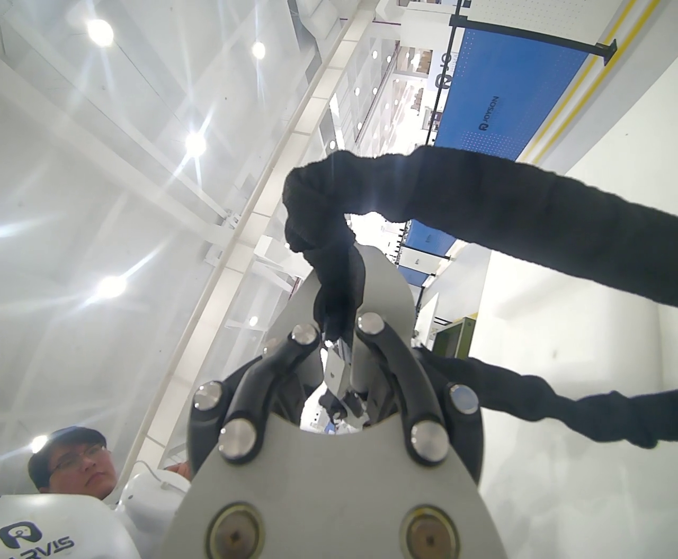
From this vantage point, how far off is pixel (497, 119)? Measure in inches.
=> roughly 89.8 in
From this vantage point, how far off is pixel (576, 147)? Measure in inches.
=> roughly 69.8 in
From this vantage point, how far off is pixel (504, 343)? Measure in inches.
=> roughly 17.4 in
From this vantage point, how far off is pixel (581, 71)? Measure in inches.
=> roughly 70.0 in
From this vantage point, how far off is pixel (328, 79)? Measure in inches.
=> roughly 251.9 in
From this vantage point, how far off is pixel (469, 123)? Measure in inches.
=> roughly 94.7 in
